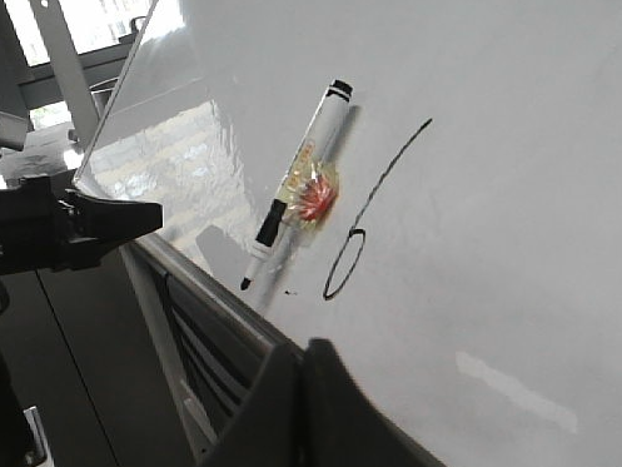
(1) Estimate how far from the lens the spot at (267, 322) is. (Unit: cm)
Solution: 38.3 cm
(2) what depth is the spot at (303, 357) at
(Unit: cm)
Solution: 10.7 cm
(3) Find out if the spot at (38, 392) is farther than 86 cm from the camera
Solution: yes
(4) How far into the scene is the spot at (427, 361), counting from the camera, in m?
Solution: 0.269 m
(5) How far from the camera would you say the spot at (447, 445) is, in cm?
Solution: 24.6 cm
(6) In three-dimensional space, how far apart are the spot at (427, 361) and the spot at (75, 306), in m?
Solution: 0.954 m
